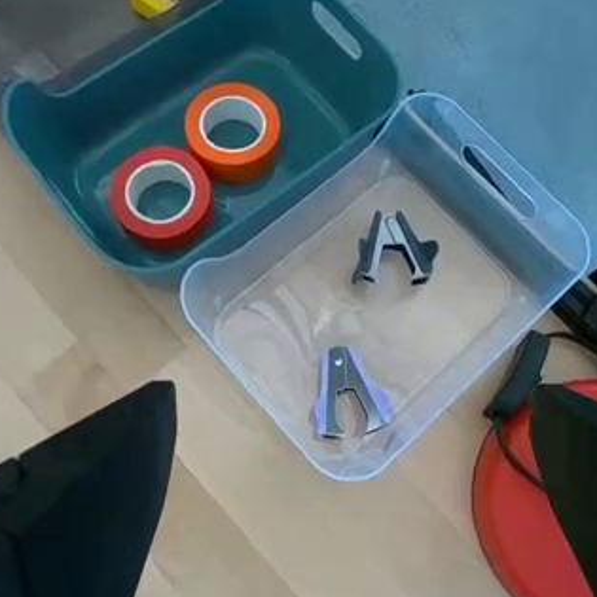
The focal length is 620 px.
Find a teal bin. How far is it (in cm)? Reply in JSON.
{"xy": [273, 38], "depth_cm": 42.5}
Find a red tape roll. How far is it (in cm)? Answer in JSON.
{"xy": [163, 163], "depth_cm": 38.4}
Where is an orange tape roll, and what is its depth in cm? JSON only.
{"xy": [226, 101], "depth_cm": 40.0}
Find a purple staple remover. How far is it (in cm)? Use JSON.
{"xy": [345, 379], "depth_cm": 37.2}
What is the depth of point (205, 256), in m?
0.336
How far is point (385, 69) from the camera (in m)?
0.367
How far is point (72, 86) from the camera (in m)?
0.364
